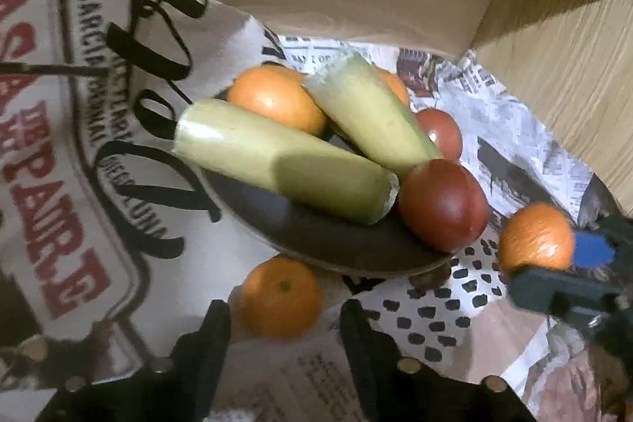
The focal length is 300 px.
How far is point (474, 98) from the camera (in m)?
0.373
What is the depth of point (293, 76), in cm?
16.4
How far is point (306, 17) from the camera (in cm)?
26.5
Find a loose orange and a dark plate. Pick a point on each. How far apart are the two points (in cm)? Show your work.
Loose orange: pixel (282, 297), depth: about 11.5 cm
Dark plate: pixel (336, 253), depth: about 14.0 cm
Gap across the image: about 2.9 cm
Depth gap = 14.0 - 11.5 = 2.5 cm
Distance = sqrt(gap across the image^2 + depth gap^2) = sqrt(2.9^2 + 2.5^2) = 3.8 cm
